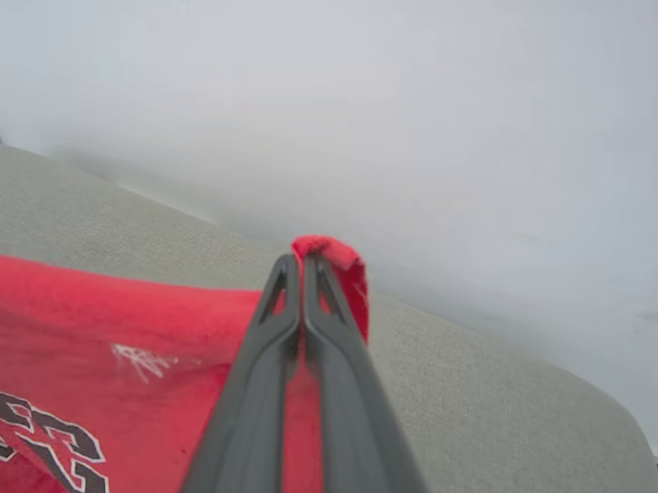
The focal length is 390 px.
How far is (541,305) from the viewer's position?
618mm

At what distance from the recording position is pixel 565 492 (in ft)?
1.23

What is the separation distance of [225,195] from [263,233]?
3.94 inches

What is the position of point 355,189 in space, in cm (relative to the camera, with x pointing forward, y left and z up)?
(59.4, -3.9, 8.7)

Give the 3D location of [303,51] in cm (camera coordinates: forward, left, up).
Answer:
(48.1, 3.3, 24.7)

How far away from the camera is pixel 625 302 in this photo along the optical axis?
56.4cm

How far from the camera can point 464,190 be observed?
536mm

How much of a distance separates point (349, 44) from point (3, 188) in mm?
524

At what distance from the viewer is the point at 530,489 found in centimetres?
36.8

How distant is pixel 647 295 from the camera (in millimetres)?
546

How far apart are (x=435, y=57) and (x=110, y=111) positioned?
56.0 centimetres

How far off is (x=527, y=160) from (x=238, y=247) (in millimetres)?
378

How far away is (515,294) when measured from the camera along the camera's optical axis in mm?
622

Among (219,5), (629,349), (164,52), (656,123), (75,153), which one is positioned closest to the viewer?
(656,123)

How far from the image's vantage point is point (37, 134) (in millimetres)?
782

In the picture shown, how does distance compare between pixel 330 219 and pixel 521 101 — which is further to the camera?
pixel 330 219

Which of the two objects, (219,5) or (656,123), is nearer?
(656,123)

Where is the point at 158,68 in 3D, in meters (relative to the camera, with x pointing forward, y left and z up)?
(0.567, 0.263, 0.275)

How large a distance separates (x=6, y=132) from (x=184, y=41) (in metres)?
0.62

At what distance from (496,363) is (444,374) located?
7.3 cm

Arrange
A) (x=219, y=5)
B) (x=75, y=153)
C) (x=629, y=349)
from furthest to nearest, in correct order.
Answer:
(x=75, y=153) > (x=629, y=349) > (x=219, y=5)

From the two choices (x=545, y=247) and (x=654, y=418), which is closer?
(x=545, y=247)

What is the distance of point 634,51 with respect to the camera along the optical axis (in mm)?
379
